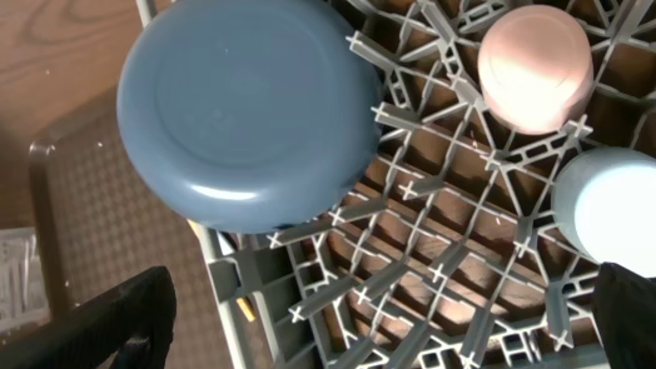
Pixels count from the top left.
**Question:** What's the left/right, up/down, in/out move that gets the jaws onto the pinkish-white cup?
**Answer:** right by 3.0 inches, then up by 0.9 inches, then forward by 5.5 inches

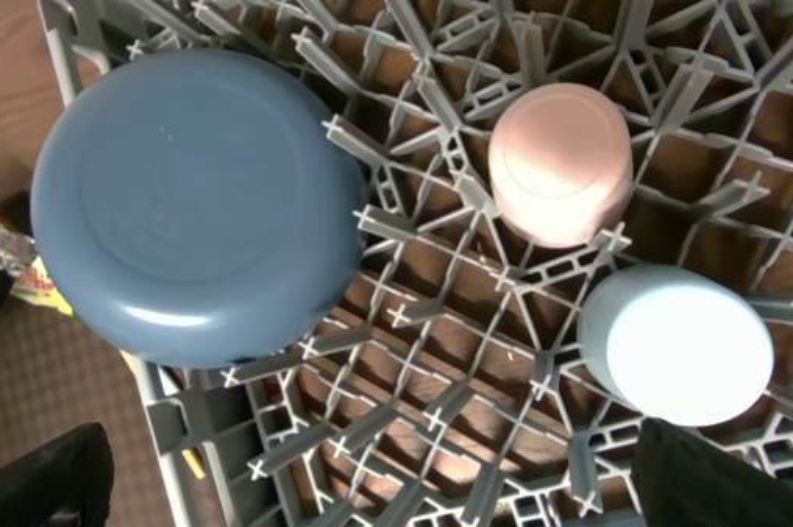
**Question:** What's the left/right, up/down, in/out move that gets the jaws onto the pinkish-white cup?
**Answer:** right by 3.0 inches, then up by 1.2 inches, then forward by 5.6 inches

